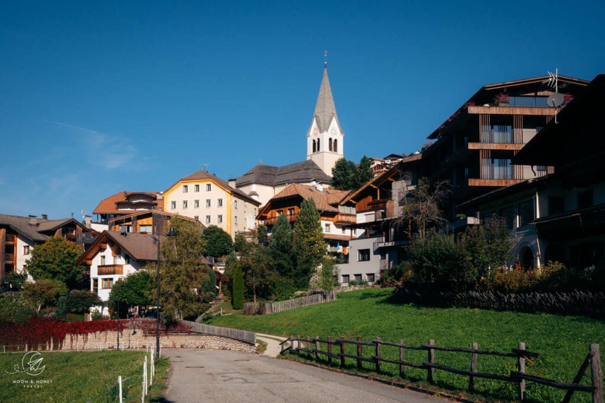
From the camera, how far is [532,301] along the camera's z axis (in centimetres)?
2691

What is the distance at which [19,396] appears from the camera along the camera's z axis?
106ft

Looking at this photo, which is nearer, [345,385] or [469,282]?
[345,385]

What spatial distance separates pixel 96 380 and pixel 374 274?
35292mm

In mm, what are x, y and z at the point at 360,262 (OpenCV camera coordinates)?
(6049, 6356, 62219)

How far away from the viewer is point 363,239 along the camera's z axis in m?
62.9

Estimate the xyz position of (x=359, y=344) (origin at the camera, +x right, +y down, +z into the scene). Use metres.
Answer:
(2.30, 5.75, 24.14)

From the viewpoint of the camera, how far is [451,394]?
1792 cm

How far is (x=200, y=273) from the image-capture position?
53.7 metres

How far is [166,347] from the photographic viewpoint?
49406 mm

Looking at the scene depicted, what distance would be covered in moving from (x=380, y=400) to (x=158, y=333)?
2222 cm

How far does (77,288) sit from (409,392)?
213ft

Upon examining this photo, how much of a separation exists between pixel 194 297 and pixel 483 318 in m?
31.1

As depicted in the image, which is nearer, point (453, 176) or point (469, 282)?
point (469, 282)

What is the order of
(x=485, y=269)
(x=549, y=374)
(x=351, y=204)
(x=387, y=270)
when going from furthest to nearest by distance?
1. (x=351, y=204)
2. (x=387, y=270)
3. (x=485, y=269)
4. (x=549, y=374)

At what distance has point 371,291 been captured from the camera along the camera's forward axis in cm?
5025

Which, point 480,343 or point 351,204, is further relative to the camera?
point 351,204

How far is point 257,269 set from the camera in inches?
2240

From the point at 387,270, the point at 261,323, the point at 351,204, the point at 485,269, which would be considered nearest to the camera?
the point at 485,269

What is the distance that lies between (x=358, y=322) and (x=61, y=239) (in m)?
53.4

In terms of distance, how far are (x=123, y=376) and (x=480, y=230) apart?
20180 millimetres

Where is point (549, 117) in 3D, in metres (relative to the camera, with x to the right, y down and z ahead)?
(19.38, -6.57, 47.03)

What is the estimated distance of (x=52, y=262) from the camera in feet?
240
